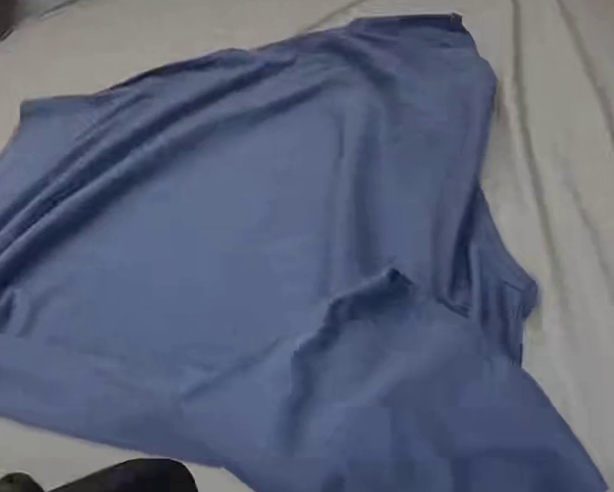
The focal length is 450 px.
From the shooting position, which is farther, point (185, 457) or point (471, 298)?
point (471, 298)

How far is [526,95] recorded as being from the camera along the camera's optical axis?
413 millimetres

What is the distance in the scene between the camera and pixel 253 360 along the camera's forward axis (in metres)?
0.270

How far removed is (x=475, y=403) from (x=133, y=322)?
0.783 ft

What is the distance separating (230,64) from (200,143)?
15.9cm

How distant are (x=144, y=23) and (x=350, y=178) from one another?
69.2cm

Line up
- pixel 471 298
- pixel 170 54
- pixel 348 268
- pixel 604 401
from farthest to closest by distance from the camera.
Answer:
pixel 170 54, pixel 348 268, pixel 471 298, pixel 604 401

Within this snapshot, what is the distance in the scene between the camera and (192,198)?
15.49 inches

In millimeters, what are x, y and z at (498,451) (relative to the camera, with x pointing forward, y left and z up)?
(195, -90, -104)

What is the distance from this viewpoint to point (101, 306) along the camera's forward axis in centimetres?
33.4

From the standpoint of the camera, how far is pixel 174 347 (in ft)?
0.967

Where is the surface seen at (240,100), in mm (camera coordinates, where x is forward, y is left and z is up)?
(494, 81, 160)

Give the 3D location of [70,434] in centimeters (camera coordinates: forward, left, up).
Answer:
(26.6, 16.6, -11.9)

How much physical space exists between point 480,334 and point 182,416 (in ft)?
0.601

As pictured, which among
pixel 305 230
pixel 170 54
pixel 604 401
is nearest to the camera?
pixel 604 401

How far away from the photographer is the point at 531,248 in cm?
28.5

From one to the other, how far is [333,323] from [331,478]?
0.300 ft

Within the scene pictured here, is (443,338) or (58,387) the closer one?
(443,338)

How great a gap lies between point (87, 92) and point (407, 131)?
506 mm

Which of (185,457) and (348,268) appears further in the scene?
(348,268)

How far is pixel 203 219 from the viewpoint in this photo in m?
0.372

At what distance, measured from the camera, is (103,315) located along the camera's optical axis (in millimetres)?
328

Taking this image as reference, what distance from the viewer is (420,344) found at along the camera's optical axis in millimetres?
246
